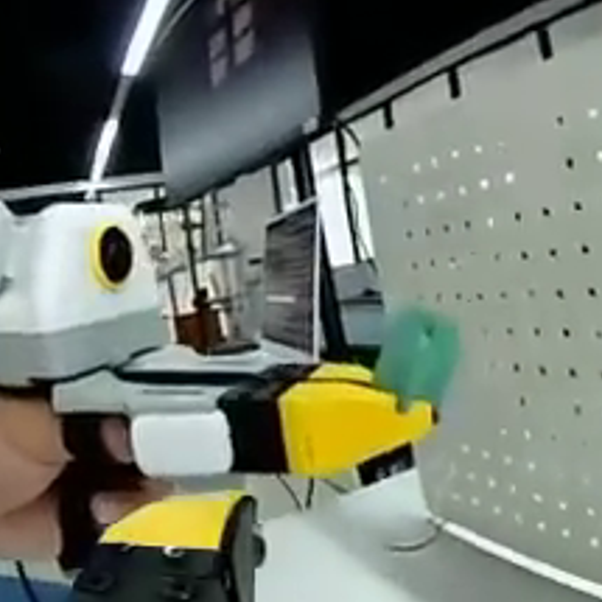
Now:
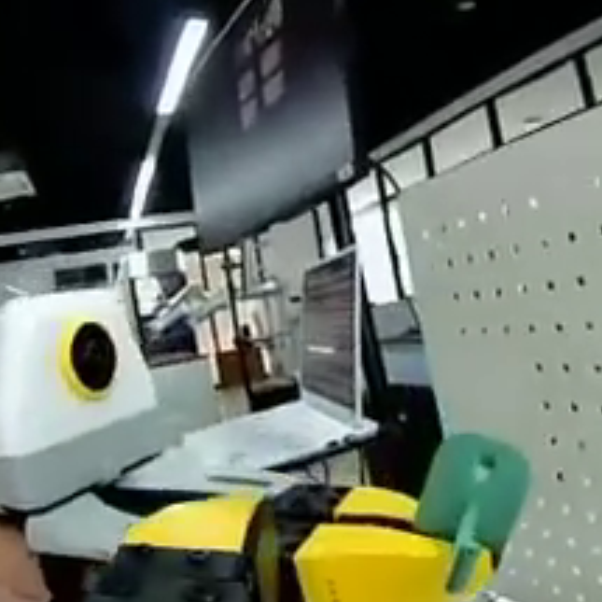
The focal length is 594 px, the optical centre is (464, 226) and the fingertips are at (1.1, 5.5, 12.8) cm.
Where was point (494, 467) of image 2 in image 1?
[432, 336]
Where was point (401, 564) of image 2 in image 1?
[364, 410]
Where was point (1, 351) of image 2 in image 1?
[41, 246]
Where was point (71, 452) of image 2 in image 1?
[92, 334]
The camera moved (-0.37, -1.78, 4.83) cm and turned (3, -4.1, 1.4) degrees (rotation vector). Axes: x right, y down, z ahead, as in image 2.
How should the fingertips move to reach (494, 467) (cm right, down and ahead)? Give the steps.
Same point in image 1: (432, 336)
Lens distortion: too large to triangulate
Depth by eye ≈ 16.6 cm
Right of the camera ≈ 0.9 cm
Down from the camera ≈ 7.1 cm
From the fingertips = (right, down, depth) - fingertips = (0.9, 7.1, 16.6) - (1.1, 5.5, 12.8) = (-0.2, 1.6, 3.8) cm
If I closed now, would that point be between the fingertips? no
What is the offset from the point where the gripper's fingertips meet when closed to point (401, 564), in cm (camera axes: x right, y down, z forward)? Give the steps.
Same point in image 1: (364, 410)
Lens distortion: too large to triangulate
Depth by eye ≈ 13.7 cm
Right of the camera ≈ -1.7 cm
Down from the camera ≈ 8.9 cm
From the fingertips = (right, down, depth) - fingertips = (-1.7, 8.9, 13.7) - (1.1, 5.5, 12.8) = (-2.8, 3.4, 0.9) cm
If I closed now, would that point be between the fingertips? no
